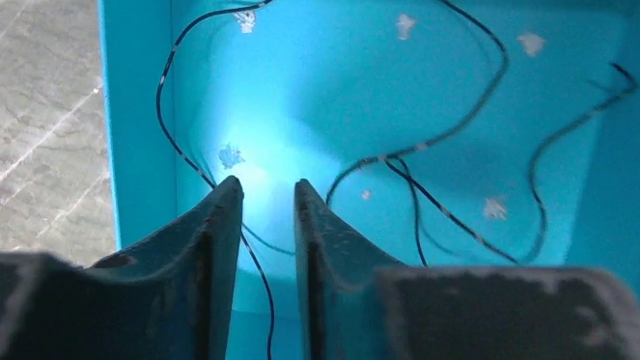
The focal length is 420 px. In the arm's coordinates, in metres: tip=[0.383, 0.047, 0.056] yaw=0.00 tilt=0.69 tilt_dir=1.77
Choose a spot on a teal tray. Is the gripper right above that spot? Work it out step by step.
Teal tray: pixel (307, 94)
Going straight down, the gripper lands at: (288, 151)
Gap right in the picture ≈ 0.008 m
Gap up in the picture ≈ 0.028 m
Picture right, in the arm's axes = (cos(yaw), sin(yaw)) = (cos(0.00), sin(0.00)) = (1.000, 0.000)
Picture up, in the arm's axes = (-sin(yaw), cos(yaw)) = (0.000, 1.000)
Move = gap right · picture right + gap up · picture up = 0.008 · (1.000, 0.000) + 0.028 · (0.000, 1.000) = (0.008, 0.028) m
Target = tip + move = (0.383, 0.047) + (0.008, 0.028) = (0.391, 0.075) m
Length of the move = √(0.008² + 0.028²) = 0.029 m
Lined up (within 0.02 m)? 0.029 ≥ 0.02, so no
